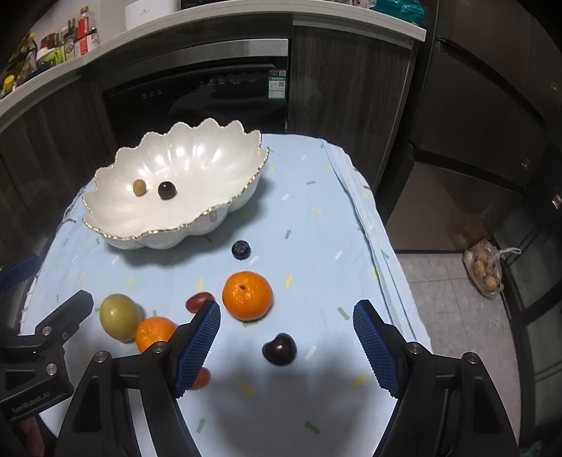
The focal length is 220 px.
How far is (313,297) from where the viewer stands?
212mm

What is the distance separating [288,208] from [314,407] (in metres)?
0.238

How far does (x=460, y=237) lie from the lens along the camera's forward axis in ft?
2.417

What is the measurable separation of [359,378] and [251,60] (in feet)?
2.108

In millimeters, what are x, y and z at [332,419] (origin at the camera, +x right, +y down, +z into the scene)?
(42, 157, 130)

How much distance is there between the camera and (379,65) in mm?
422

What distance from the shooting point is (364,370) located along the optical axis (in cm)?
15.8

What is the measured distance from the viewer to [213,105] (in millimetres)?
532

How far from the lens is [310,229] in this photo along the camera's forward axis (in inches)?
10.74

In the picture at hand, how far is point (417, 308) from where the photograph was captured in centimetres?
67.9

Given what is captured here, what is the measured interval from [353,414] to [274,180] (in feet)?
1.050

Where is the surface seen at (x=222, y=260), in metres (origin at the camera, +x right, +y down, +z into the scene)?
(-0.066, 0.035, 0.244)

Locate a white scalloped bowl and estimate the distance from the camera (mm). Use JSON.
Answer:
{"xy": [211, 162], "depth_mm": 366}

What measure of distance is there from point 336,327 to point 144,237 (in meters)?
0.202

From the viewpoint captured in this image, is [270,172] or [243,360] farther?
[270,172]

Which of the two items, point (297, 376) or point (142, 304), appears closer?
point (297, 376)

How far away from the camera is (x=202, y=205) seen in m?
0.297

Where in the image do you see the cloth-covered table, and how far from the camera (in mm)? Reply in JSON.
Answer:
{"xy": [319, 209], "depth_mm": 296}

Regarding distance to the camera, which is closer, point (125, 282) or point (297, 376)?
point (297, 376)

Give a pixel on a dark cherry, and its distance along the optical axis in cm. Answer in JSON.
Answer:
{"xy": [279, 349], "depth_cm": 16.0}
